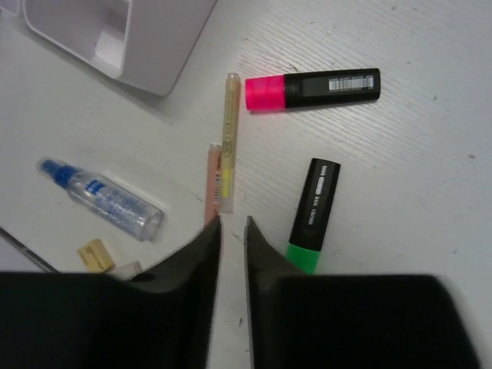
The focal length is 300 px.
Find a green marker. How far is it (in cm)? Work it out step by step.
Pixel: (310, 226)
Edges: (297, 211), (328, 219)
Size in the image = √((328 − 297)² + (219 − 211)²) = 32 px
Real size ≈ 2.5 cm
Depth = focal length × real size ÷ size in the image = 300 × 2.5 ÷ 32 = 23.4 cm
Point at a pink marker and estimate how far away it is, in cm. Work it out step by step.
Pixel: (315, 88)
Edges: (246, 96), (379, 82)
Size in the image = √((379 − 246)² + (96 − 82)²) = 134 px
Real size ≈ 10.3 cm
Depth = focal length × real size ÷ size in the image = 300 × 10.3 ÷ 134 = 23.1 cm
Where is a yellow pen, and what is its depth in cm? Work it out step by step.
Pixel: (233, 84)
Edges: (225, 212), (233, 73)
Size in the image = √((233 − 225)² + (212 − 73)²) = 139 px
Real size ≈ 12.0 cm
Depth = focal length × real size ÷ size in the image = 300 × 12.0 ÷ 139 = 25.9 cm
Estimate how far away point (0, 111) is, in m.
0.324
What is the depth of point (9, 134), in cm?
32.4
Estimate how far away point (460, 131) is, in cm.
22.4
